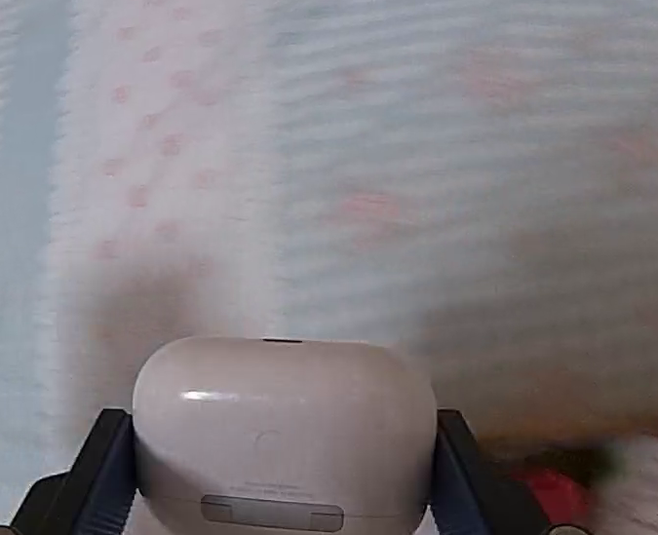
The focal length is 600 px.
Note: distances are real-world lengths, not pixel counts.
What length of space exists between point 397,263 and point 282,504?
24.1cm

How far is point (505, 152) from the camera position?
340 millimetres

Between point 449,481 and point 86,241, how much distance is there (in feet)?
1.111

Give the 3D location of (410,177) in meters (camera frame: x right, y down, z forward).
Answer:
(0.048, -0.052, 0.347)

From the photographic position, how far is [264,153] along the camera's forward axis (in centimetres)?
37.0

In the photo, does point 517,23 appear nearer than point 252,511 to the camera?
No

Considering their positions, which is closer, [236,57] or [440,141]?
[440,141]

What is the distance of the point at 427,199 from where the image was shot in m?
0.342

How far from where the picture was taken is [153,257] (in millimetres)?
367

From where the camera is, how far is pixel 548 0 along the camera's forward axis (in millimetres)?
361

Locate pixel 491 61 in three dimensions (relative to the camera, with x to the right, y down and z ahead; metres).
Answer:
(0.104, -0.129, 0.357)

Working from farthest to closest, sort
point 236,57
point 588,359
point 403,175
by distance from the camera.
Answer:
point 236,57 → point 403,175 → point 588,359

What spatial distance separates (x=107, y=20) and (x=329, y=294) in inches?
11.23

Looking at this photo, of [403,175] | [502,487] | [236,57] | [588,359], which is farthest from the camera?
[236,57]

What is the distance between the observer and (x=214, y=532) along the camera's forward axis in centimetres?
10.7

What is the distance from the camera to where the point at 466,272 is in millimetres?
327

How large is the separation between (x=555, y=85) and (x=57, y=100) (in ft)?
1.162

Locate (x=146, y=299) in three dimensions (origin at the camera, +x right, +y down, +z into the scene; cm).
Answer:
(-11.2, 2.0, 35.9)

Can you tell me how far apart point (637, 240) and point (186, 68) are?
1.025 ft

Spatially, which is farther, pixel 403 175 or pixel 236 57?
pixel 236 57

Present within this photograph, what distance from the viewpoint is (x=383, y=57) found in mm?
372

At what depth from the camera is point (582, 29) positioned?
0.351 m

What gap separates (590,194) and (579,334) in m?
0.081
